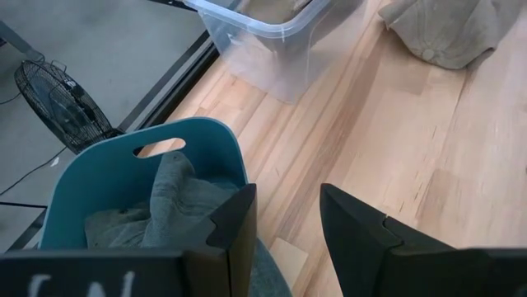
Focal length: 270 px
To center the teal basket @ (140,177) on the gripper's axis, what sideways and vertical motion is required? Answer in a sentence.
The in-plane displacement from the gripper axis to the teal basket @ (140,177) amounts to 16.1 cm to the left and 8.3 cm down.
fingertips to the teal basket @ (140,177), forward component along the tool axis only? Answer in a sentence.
The axial distance from the jaws to the teal basket @ (140,177) is 19.2 cm.
